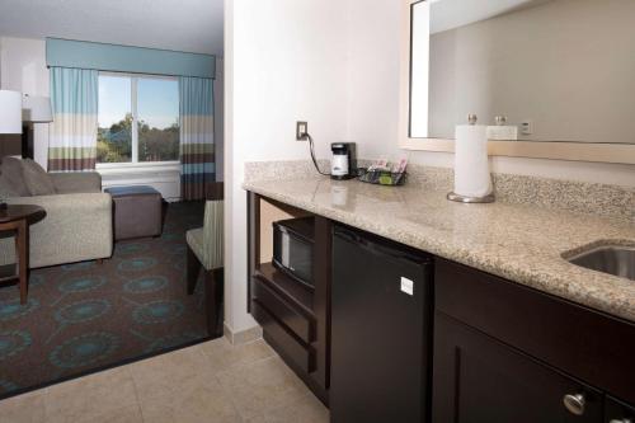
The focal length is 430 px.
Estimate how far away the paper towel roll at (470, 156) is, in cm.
147.9
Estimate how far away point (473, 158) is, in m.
1.529
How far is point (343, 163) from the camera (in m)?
2.154
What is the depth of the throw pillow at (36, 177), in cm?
368.6
